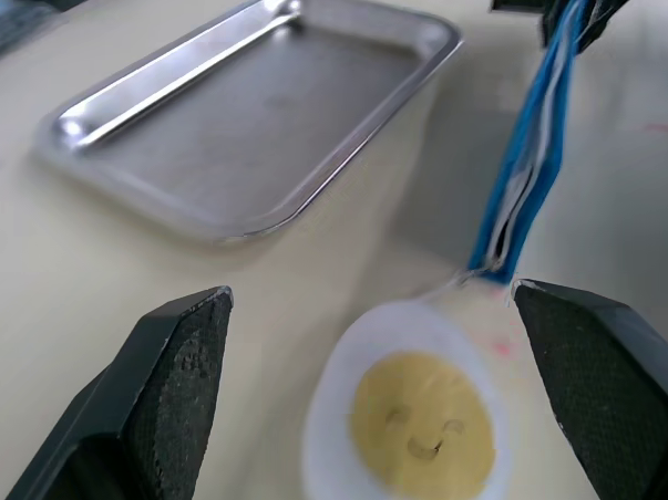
Q1. Depth of the surface at <594, 349> from the viewer, in centimeters? Leave out the unit.
A1. 7.3

Q2. Work out how far the surface at <643, 490> is from the camera's viewpoint. Report lengths in centimeters. Leave out the unit.
A2. 6.2

Q3. Estimate the distance between the camera and the surface at <634, 429>. Report lengths in centimeters. Leave out the unit.
A3. 6.4

Q4. distance camera the surface at <548, 370>
Report lengths in centimeters. Leave out the unit.
A4. 9.0

Q5. What's the depth of the surface at <397, 478> in this frame, in centimeters? Leave out the unit.
A5. 13.7

Q6. Out of the surface at <300, 261> and the surface at <653, 363>, which one is the farther away?
A6. surface at <300, 261>

